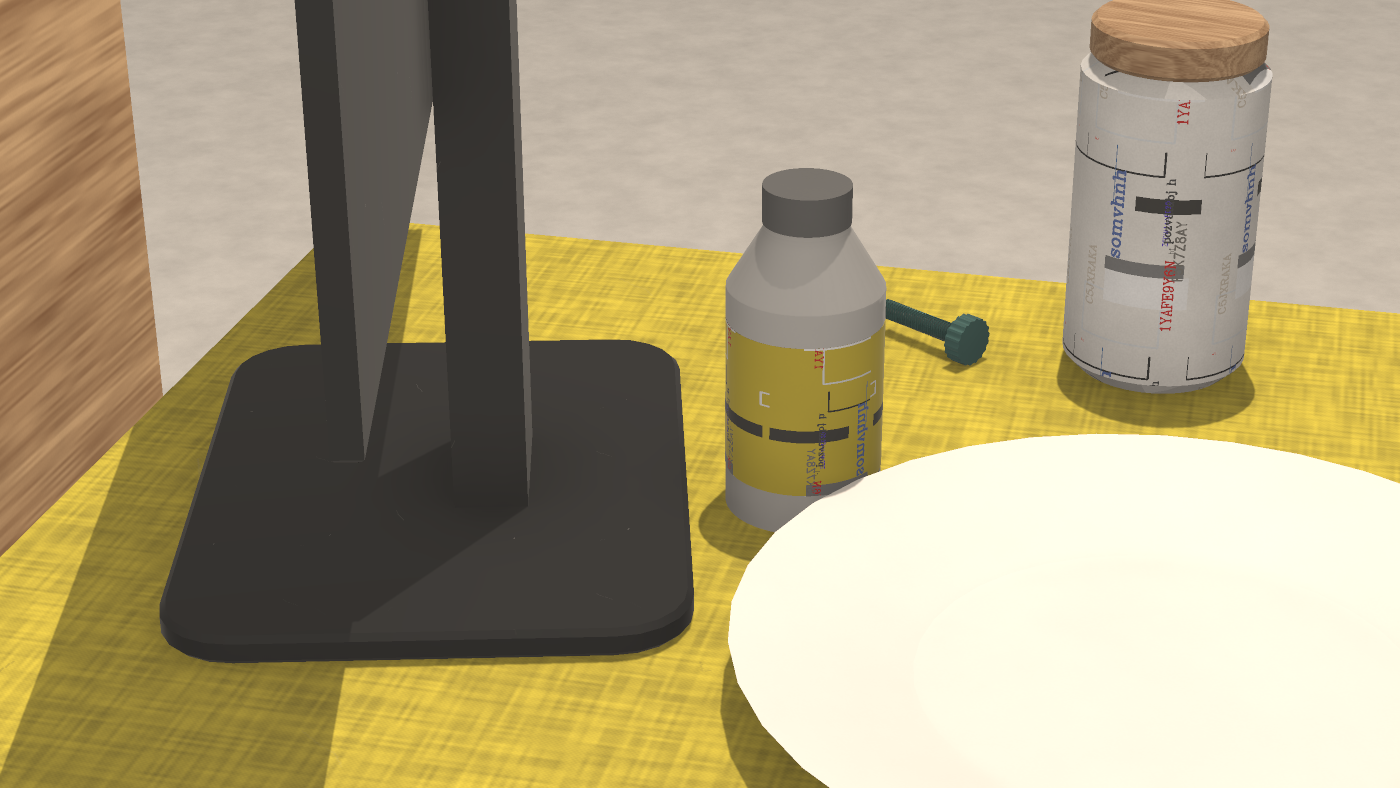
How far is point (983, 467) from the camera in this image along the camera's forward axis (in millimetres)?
850

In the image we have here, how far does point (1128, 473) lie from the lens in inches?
33.51

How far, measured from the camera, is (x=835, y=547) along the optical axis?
2.638 feet

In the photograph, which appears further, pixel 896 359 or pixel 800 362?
pixel 896 359

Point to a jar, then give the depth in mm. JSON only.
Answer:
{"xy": [1166, 192], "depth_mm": 902}

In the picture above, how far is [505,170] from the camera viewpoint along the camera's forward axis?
0.790m

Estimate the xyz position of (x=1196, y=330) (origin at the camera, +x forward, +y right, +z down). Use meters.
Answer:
(0.927, 0.185, -0.024)

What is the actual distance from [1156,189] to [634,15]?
3272mm

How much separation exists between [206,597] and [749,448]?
186mm

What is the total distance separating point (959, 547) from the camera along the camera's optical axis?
2.686 feet

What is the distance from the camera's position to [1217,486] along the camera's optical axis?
84.5 cm

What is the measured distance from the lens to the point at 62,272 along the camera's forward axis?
107.7 centimetres

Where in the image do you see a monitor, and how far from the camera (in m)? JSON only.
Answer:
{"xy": [413, 520], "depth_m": 0.834}

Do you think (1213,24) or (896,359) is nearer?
(1213,24)

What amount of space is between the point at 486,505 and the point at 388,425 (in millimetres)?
74

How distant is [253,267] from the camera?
3.153m

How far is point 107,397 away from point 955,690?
52.4cm

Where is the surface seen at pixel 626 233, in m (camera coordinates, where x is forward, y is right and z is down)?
(3.252, -0.096, -0.210)

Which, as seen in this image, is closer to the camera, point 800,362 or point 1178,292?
point 800,362
